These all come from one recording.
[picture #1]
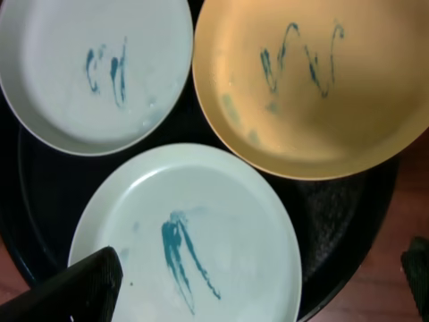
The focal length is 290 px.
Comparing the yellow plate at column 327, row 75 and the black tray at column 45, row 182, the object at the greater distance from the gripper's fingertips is the black tray.
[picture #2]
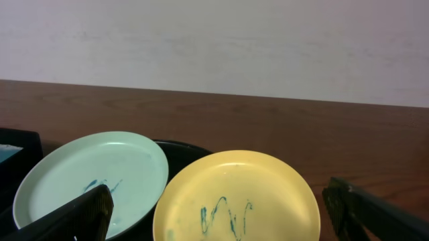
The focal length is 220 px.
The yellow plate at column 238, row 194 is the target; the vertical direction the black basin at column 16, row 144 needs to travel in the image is down.
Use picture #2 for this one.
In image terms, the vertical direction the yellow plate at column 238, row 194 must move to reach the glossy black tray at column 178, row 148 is up.
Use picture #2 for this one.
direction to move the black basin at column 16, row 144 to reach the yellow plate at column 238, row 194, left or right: right
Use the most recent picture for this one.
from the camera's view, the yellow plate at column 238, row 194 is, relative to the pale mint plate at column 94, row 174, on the right.
